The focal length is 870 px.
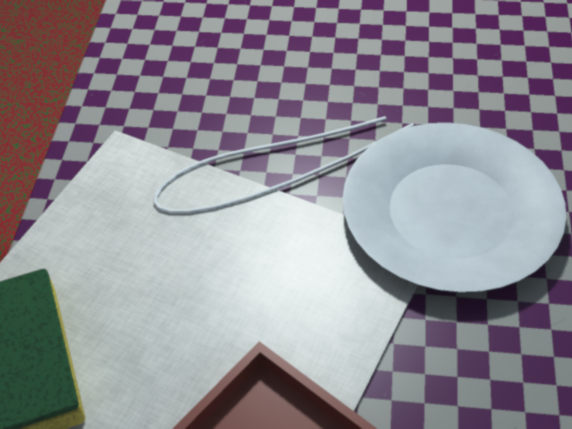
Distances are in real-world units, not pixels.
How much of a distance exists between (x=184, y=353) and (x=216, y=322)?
0.03 m

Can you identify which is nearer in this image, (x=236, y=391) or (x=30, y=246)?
(x=236, y=391)

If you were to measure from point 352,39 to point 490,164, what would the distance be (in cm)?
19.3

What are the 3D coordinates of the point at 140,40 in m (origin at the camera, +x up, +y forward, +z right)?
(0.160, 0.798, -0.134)

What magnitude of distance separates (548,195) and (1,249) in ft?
3.33

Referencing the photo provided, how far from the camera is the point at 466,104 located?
0.73m

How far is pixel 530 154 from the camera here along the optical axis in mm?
669

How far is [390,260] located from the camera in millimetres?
612

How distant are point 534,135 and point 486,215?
0.10 metres

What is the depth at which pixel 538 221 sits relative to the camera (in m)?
0.63

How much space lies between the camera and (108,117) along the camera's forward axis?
73.5cm

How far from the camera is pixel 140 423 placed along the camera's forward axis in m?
0.55

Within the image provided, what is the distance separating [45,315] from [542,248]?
13.60 inches

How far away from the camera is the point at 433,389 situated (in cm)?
56.6

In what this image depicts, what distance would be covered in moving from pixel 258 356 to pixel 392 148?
0.21m

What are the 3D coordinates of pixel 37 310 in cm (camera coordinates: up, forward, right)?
(-6.4, 57.9, -16.7)

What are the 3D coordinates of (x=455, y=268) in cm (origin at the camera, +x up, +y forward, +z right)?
(-3.8, 60.9, 11.8)

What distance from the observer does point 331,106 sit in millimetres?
734

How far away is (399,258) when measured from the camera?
614 mm
